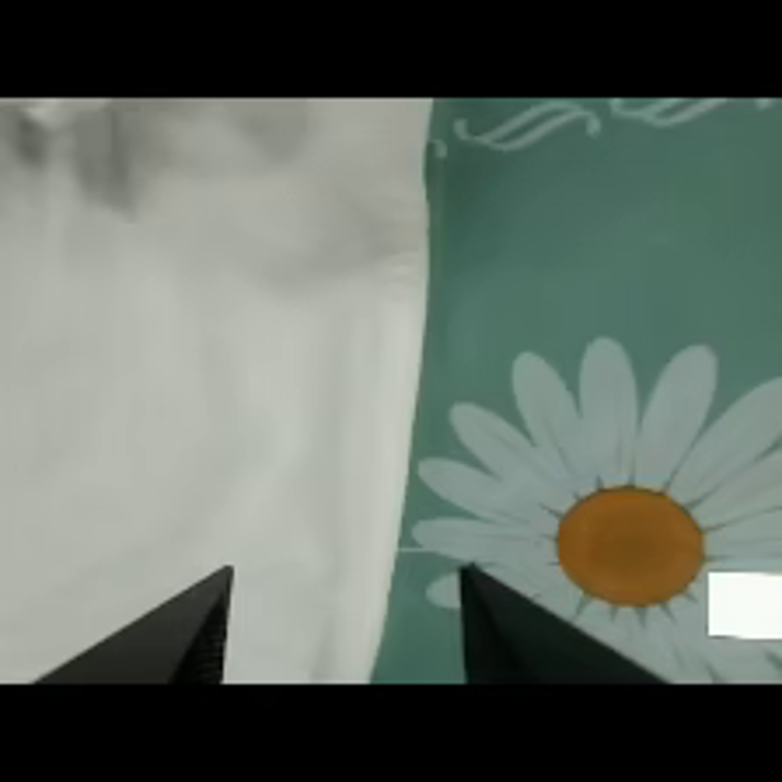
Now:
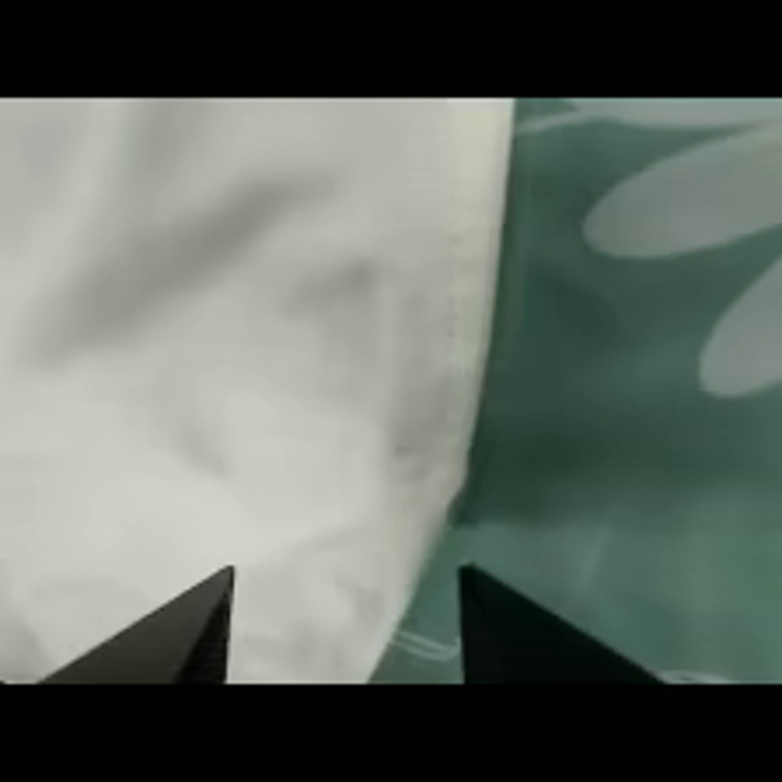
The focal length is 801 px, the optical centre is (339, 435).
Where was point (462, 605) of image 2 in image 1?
on the gripper
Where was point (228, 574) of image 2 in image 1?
on the gripper
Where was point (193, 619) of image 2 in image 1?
on the gripper
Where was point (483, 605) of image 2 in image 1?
on the gripper
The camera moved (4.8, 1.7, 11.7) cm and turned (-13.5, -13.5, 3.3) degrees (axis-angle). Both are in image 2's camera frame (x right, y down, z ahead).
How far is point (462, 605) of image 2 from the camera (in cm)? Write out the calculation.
Match in image 1: it moves with the camera, so can't triangulate
Depth ≈ 18.0 cm
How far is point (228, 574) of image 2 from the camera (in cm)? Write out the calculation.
Match in image 1: it moves with the camera, so can't triangulate
Depth ≈ 18.8 cm
